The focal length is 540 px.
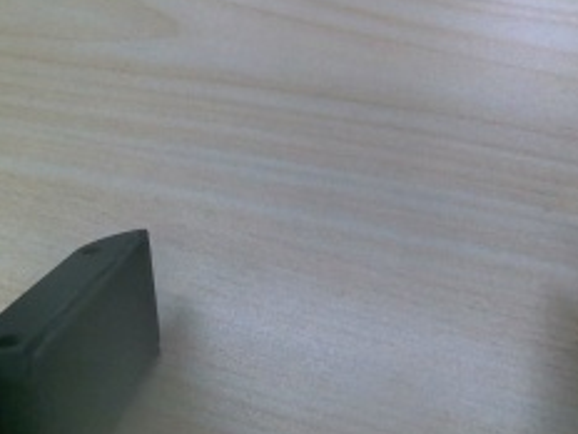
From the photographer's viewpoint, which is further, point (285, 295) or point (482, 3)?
point (482, 3)

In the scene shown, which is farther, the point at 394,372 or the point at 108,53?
the point at 108,53

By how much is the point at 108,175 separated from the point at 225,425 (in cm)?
7.4

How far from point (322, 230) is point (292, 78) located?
0.051 meters

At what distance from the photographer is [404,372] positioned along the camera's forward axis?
12.3cm

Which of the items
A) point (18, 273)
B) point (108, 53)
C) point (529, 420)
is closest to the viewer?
point (529, 420)

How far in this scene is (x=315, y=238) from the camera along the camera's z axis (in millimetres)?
139

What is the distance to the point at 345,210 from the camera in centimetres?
14.2

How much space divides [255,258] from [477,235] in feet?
0.187

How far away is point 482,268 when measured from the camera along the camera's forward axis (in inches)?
5.22

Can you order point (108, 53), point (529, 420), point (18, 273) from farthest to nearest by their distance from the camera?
point (108, 53) → point (18, 273) → point (529, 420)

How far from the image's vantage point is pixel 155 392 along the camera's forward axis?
0.415 ft

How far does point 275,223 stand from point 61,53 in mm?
90

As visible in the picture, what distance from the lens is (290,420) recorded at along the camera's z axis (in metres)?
0.121

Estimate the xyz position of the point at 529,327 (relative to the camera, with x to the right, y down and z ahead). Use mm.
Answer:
(58, 27, 126)

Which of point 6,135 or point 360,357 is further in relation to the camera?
point 6,135

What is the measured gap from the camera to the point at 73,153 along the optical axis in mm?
156

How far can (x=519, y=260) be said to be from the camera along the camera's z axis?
133 millimetres

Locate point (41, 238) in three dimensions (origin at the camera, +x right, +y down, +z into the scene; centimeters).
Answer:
(-6.4, 0.6, 14.6)

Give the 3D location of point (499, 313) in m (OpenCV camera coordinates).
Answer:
(0.051, 0.023, 0.128)

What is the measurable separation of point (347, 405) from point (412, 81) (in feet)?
0.309

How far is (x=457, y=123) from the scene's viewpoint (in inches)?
5.97

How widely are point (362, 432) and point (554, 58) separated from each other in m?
0.122
